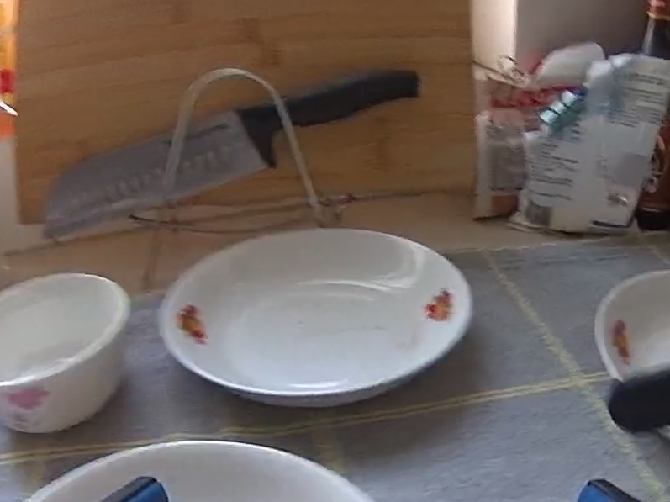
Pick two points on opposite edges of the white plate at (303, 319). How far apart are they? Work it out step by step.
Actual span ≈ 17.5 cm
Opposite edges: (160, 317), (470, 317)
Apparent span = 470 − 160 = 310 px
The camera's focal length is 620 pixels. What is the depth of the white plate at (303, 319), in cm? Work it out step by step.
Depth = focal length × actual span / apparent span = 620 × 17.5 / 310 = 35.0 cm
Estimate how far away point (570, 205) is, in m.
0.475
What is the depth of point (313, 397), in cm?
29.2
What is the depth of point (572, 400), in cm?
32.6
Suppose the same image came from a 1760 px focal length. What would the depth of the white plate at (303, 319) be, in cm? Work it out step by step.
Depth = focal length × actual span / apparent span = 1760 × 17.5 / 310 = 99.4 cm
